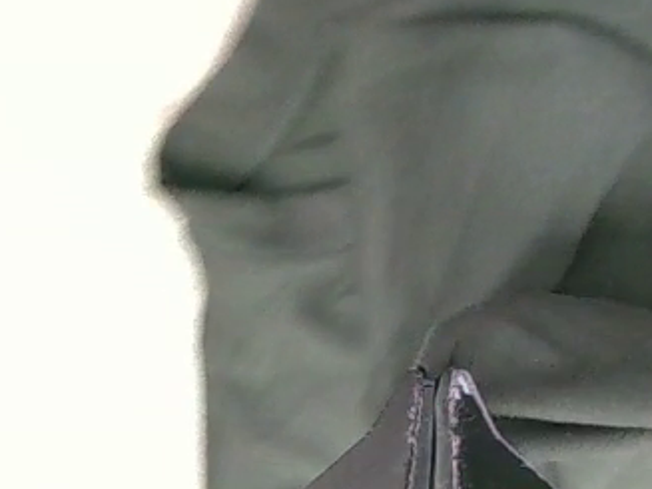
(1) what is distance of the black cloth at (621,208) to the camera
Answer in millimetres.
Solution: 195 millimetres
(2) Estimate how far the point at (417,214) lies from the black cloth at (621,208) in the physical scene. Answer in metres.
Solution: 0.053 metres
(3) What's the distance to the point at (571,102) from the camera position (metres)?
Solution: 0.184 metres
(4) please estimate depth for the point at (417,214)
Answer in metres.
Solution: 0.208 metres
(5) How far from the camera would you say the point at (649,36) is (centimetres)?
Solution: 17.4 centimetres
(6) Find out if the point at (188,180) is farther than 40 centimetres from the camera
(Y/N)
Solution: N
